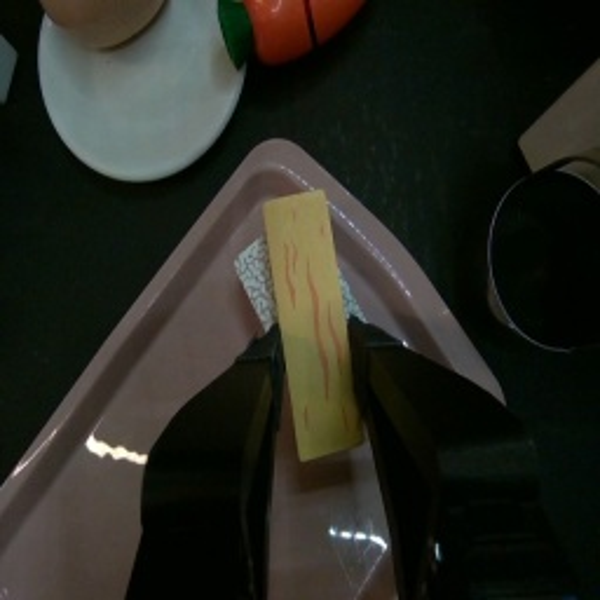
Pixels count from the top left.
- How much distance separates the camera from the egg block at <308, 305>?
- around 0.138 meters
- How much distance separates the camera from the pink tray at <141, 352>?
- around 0.169 meters
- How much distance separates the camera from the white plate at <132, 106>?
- around 0.180 meters
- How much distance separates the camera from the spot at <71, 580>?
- around 0.161 meters
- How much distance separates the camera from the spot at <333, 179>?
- around 0.172 meters
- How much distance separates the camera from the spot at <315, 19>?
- around 0.166 meters
